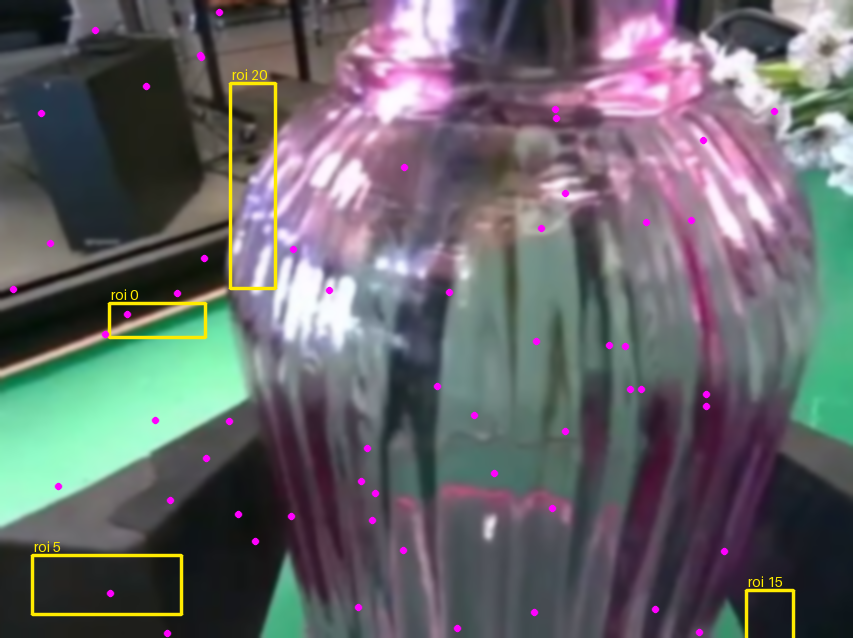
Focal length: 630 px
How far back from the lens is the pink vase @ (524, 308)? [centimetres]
5.5 centimetres
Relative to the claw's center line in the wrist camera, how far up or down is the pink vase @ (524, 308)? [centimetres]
3.5 centimetres up
